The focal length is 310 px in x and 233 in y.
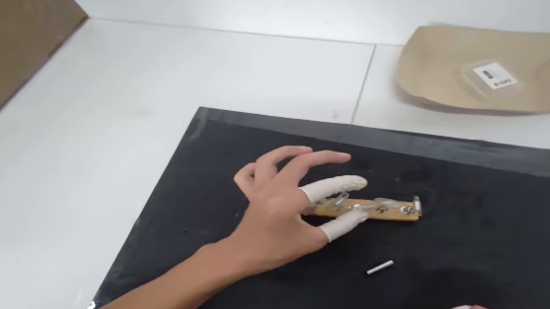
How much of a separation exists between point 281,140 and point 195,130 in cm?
10.0

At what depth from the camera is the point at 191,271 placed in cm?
23.1

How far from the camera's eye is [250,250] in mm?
231

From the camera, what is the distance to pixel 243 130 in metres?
0.366

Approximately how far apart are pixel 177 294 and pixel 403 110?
324 mm

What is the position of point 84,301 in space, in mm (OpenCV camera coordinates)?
(-174, 178, 278)

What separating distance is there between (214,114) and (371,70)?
0.200 meters

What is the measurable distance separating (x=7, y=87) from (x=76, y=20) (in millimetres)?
157

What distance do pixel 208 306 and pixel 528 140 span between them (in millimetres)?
380

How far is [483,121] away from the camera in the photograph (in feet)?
1.078

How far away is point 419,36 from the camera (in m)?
0.360

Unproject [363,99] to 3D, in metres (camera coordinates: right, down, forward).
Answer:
(0.103, -0.081, 0.371)

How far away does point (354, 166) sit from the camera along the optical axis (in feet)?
1.039

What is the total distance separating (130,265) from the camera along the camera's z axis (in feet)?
0.958

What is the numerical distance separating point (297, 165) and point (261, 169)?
31 millimetres

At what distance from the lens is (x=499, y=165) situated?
0.300 meters

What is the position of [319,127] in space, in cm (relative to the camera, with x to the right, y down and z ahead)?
(5.0, -3.8, 35.7)

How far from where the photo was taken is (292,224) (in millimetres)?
232
